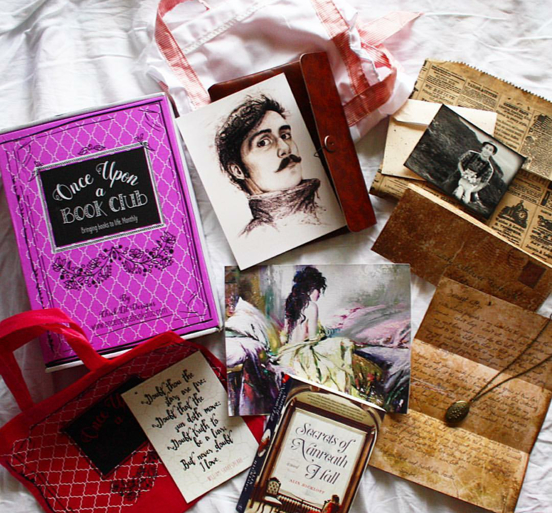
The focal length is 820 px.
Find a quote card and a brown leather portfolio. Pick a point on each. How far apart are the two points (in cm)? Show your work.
Quote card: pixel (192, 426), depth ≈ 113.1 cm
Brown leather portfolio: pixel (321, 130), depth ≈ 111.9 cm
Offset across the image ≈ 44.2 cm
Depth offset = 113.1 - 111.9 = 1.2 cm
Total distance = √(offset across the image² + depth offset²) = √(44.2² + 1.2²) = 44.2 cm
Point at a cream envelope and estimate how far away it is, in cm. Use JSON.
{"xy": [414, 130], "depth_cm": 114.8}
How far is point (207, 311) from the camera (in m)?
1.101
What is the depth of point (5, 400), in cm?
112.7
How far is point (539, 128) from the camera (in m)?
1.147
